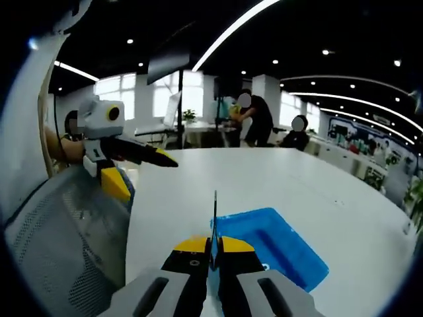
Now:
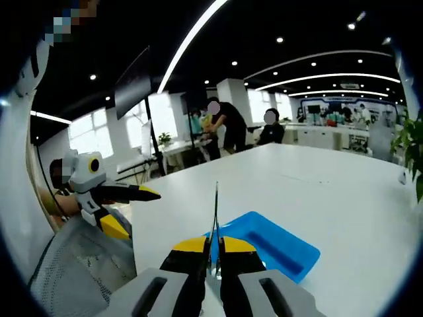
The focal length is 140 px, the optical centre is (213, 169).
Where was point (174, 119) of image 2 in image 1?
[202, 99]
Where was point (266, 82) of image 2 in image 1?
[302, 89]
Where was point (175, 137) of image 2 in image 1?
[200, 116]
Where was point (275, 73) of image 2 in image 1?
[312, 83]
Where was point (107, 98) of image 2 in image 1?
[140, 64]
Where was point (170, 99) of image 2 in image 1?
[203, 79]
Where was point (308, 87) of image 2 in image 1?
[341, 107]
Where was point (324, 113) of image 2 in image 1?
[349, 137]
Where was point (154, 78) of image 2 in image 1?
[194, 56]
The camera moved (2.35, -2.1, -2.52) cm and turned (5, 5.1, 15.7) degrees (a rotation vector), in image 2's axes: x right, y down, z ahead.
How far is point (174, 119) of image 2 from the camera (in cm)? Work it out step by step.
Match in image 1: (202, 99)
Lens distortion: too large to triangulate
Depth ≈ 410.1 cm
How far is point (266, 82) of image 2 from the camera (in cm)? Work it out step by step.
Match in image 1: (302, 89)
Lens distortion: too large to triangulate
Depth ≈ 415.7 cm
